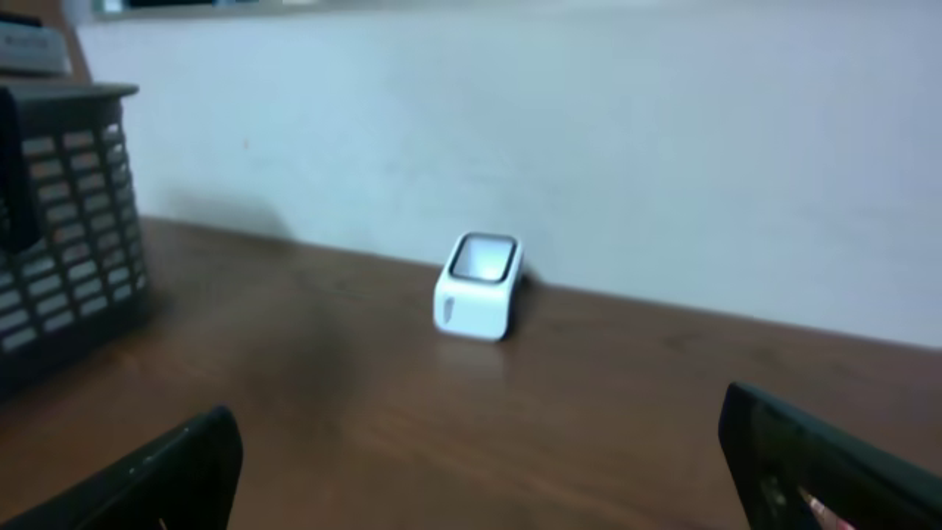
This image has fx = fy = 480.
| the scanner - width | 91 mm. |
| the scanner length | 132 mm. |
